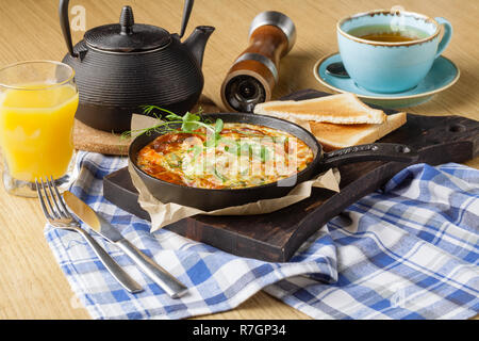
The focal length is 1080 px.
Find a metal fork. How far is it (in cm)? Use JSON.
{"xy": [70, 224], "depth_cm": 98.8}
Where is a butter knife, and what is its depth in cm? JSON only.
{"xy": [125, 246], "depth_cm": 95.1}
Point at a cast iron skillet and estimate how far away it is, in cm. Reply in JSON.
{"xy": [269, 188], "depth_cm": 96.2}
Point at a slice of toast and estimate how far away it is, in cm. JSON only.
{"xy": [325, 110], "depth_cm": 116.4}
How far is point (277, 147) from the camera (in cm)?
103.8
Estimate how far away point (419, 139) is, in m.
1.12
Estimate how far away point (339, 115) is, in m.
1.14
